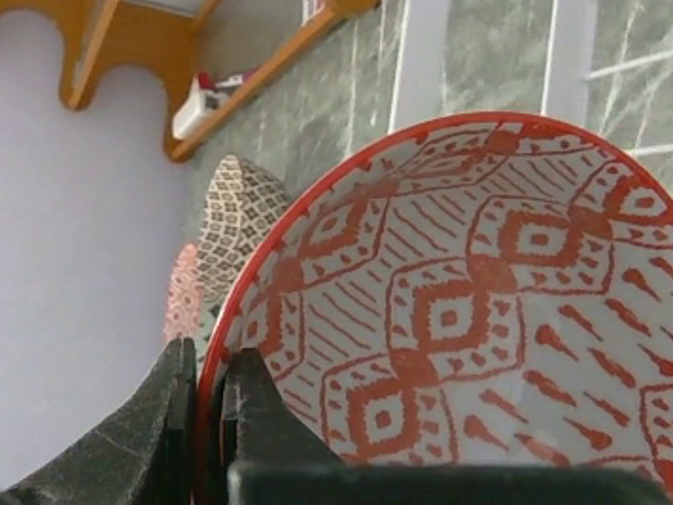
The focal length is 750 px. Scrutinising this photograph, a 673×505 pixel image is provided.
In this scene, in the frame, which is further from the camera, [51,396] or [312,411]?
[51,396]

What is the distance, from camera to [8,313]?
2.830 feet

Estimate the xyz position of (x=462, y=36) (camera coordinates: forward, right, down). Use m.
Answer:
(0.403, 0.065, -0.113)

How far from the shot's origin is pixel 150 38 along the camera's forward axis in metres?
0.915

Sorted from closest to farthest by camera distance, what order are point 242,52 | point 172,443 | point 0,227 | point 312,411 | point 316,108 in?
point 172,443 < point 312,411 < point 316,108 < point 242,52 < point 0,227

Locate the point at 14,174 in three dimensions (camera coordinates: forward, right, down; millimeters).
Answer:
(877, -397, -96)

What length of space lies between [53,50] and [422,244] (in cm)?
86.6

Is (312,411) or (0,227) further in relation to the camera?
(0,227)

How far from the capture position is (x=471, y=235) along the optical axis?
0.577 ft

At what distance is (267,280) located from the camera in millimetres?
149

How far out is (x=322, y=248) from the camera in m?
0.163

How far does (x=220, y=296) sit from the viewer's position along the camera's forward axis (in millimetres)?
577

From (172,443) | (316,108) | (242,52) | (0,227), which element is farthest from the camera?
(0,227)

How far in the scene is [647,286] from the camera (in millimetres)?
175

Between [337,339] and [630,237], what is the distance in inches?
2.71

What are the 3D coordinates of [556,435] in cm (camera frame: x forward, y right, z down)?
(17.8, 5.0, 4.2)

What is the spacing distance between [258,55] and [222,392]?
2.114ft

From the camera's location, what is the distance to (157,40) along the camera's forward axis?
36.20 inches

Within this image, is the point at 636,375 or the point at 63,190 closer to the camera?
the point at 636,375

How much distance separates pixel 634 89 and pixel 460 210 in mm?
151

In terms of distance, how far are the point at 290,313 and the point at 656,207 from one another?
0.082 metres

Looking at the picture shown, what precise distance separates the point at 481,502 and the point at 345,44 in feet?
1.742

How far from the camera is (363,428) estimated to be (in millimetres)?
169
